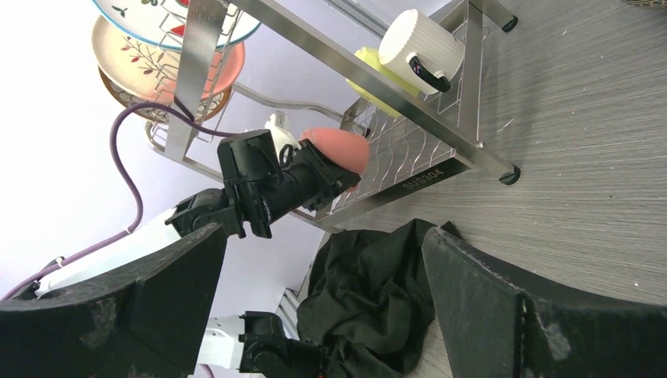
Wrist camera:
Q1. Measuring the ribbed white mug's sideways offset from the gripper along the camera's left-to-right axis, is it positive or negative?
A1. positive

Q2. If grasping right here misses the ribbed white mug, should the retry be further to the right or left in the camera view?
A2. right

